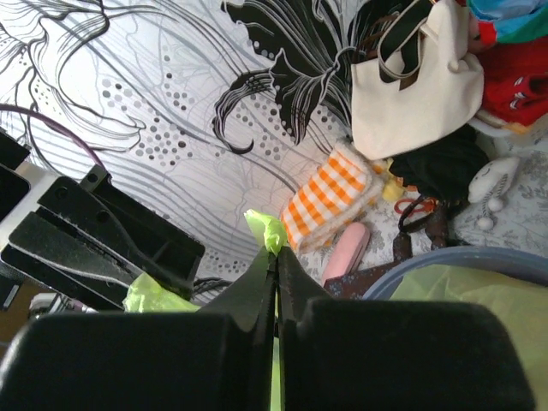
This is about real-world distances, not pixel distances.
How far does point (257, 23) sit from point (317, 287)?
644mm

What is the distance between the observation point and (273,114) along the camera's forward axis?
73.3 centimetres

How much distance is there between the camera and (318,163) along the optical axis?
84.7 centimetres

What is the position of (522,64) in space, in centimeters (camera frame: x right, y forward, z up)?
(37.1, 49.3, 21.8)

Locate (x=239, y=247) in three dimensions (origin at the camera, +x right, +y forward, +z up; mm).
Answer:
(-98, 906, -102)

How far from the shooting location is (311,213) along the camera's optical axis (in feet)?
2.53

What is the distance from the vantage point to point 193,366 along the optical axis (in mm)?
31

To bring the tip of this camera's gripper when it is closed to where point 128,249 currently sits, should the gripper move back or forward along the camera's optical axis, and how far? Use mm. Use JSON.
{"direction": "forward", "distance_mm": 47}

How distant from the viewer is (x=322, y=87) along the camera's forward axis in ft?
2.43

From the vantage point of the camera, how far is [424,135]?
0.60m

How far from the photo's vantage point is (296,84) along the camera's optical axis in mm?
715

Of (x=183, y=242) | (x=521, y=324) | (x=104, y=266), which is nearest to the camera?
(x=104, y=266)

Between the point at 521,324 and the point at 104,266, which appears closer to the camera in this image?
the point at 104,266

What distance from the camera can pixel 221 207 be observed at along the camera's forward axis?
0.82 meters

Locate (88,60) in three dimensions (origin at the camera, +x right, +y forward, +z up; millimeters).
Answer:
(-315, 556, 253)

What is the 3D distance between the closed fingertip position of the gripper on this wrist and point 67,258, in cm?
12.4

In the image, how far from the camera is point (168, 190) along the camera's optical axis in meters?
0.74

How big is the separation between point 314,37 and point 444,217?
0.43 m

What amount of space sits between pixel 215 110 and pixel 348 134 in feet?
1.12

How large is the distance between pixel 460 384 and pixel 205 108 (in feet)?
2.29

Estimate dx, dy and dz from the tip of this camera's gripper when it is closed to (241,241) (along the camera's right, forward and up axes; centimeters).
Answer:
(-9.0, 74.8, -6.4)

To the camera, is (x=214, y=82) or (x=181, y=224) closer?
(x=214, y=82)

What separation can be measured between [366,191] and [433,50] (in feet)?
0.93

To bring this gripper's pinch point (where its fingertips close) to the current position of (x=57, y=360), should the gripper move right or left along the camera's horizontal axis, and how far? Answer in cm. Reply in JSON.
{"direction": "left", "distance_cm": 2.1}

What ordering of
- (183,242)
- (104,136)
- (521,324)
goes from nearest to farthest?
(183,242)
(521,324)
(104,136)

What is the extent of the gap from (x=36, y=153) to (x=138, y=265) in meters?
0.56

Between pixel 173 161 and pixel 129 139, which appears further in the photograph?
pixel 173 161
